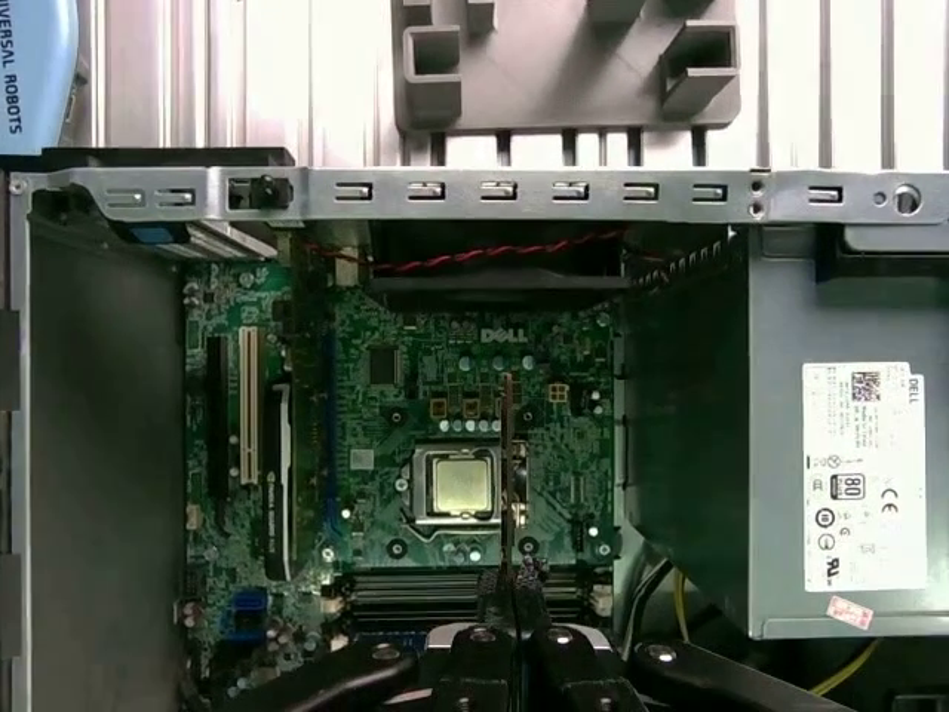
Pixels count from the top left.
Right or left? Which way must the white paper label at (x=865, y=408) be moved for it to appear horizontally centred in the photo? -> Left
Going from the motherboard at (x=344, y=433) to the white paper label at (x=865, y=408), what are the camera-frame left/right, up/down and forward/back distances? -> Right: 206 millimeters, then up: 24 millimeters, then back: 136 millimeters
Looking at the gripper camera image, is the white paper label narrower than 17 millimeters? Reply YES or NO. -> NO
